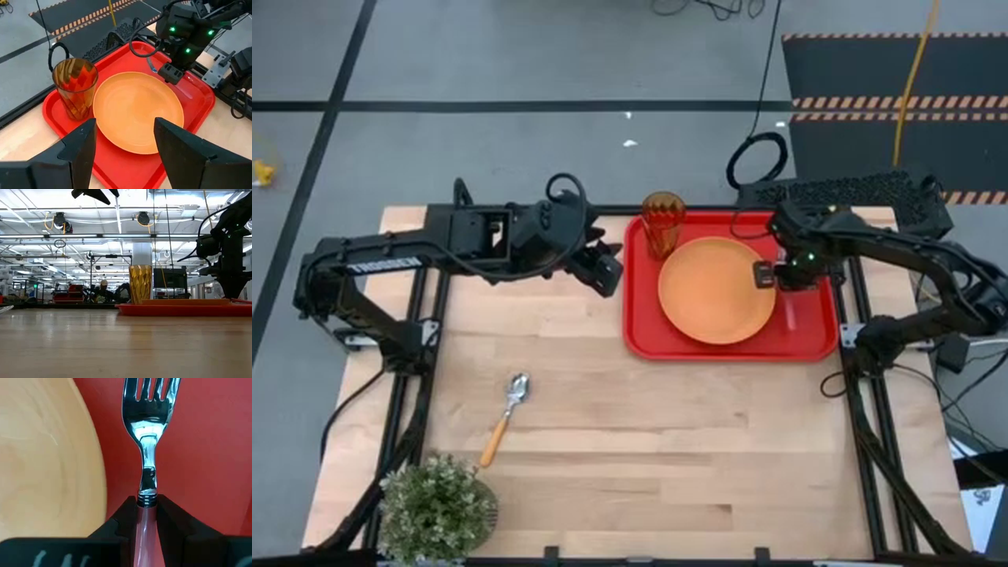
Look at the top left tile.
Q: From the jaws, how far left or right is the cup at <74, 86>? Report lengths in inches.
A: 3.7 inches to the left.
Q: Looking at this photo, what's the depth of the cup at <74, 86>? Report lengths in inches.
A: It's about 15.6 inches away.
